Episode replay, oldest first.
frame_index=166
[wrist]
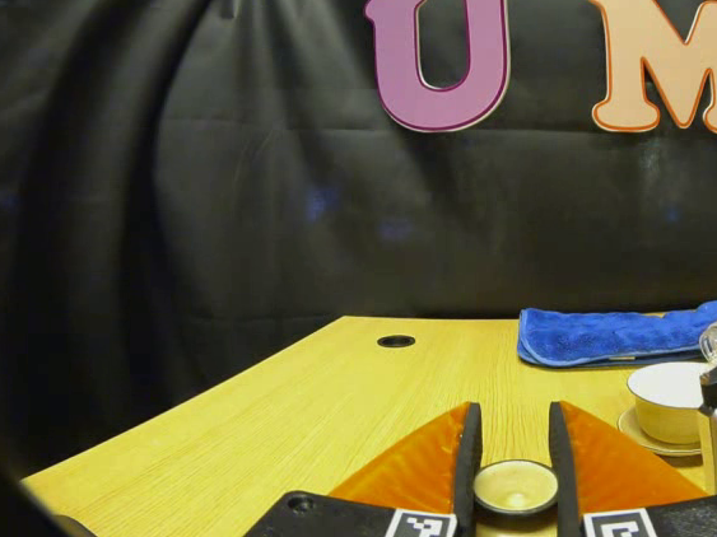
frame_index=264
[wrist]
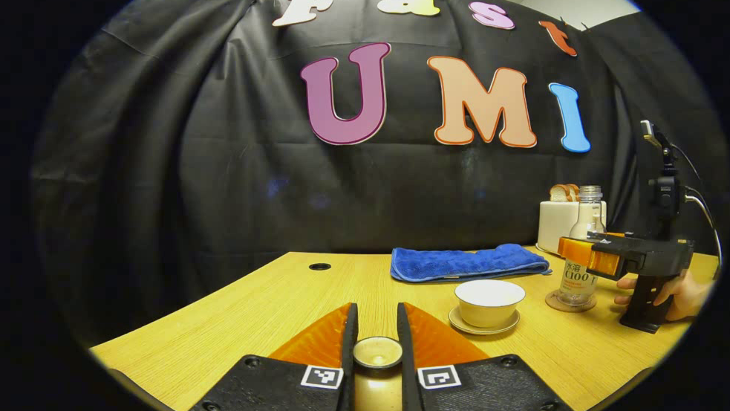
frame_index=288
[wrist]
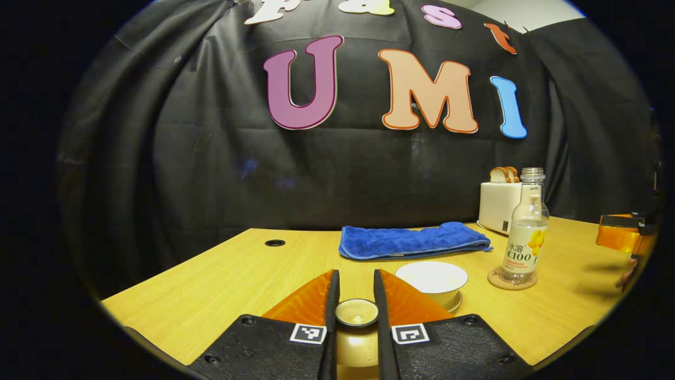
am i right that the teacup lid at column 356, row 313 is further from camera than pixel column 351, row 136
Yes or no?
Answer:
no
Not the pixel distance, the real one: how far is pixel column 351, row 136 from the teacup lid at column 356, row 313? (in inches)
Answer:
20.3 in
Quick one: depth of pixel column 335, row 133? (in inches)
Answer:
21.6 in
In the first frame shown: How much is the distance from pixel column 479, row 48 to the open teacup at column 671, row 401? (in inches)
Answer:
20.4 in
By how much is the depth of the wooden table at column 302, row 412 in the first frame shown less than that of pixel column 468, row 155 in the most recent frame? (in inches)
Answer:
7.9 in
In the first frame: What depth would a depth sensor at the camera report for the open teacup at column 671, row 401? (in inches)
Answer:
7.0 in
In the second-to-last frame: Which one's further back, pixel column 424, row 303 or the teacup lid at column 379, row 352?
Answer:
pixel column 424, row 303
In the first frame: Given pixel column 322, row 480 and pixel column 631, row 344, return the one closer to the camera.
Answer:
pixel column 322, row 480
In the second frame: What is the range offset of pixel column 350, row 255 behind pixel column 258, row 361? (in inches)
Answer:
22.8 in
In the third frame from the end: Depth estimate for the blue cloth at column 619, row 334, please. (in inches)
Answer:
14.2 in
